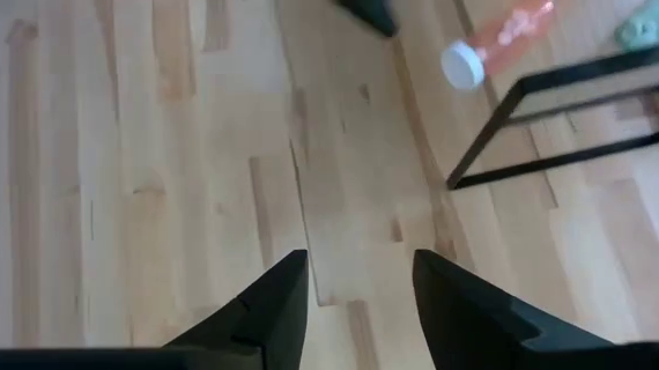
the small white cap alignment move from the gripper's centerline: right: 59 millimetres, then up: 53 millimetres
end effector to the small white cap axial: 117 millimetres
